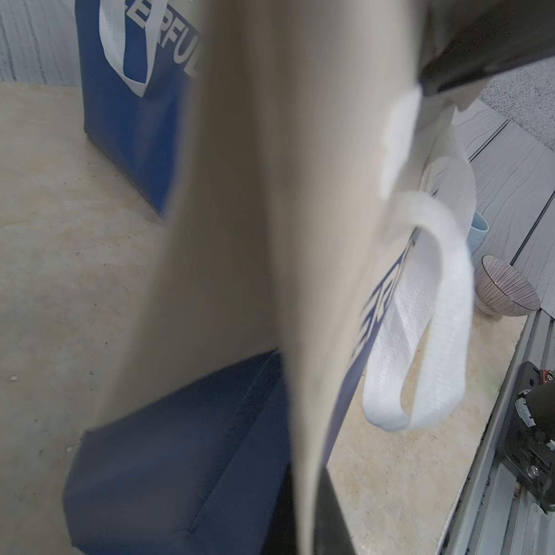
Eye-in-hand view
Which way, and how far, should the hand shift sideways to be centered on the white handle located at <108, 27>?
It's 6.5in left.
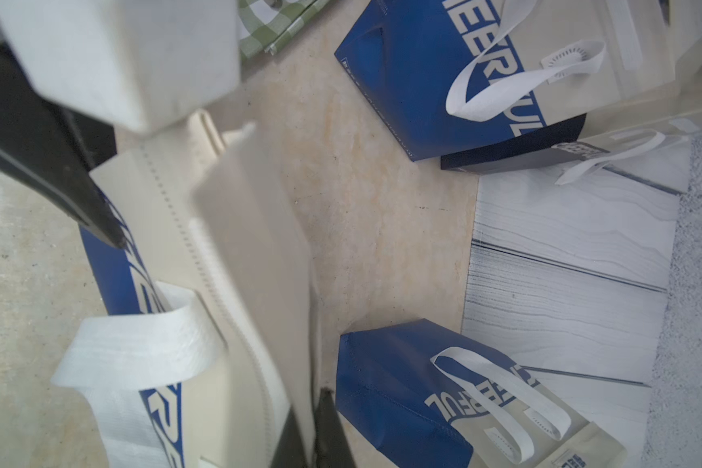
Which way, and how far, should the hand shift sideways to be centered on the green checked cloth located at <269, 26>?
It's 2.0in left.
